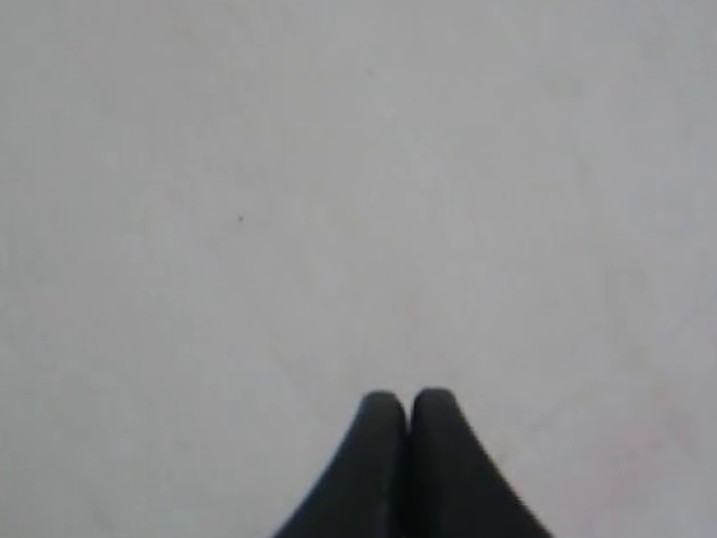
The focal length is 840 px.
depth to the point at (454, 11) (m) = 0.248
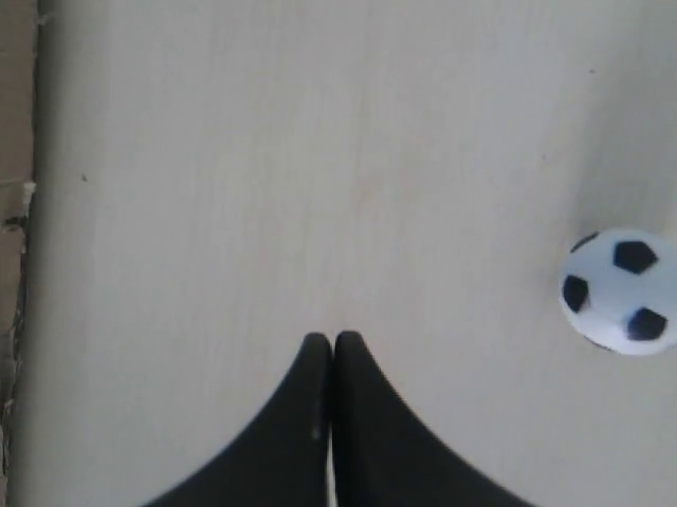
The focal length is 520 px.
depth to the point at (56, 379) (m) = 0.211
